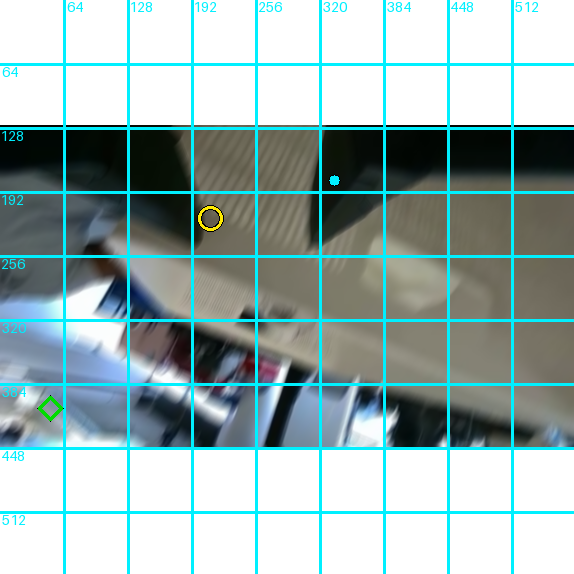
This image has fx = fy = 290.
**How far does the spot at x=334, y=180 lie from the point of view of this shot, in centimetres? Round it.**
7 centimeters

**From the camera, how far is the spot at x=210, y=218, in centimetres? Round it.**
12 centimeters

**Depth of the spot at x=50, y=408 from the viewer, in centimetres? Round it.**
400 centimeters

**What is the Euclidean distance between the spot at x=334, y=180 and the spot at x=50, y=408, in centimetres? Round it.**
540 centimeters

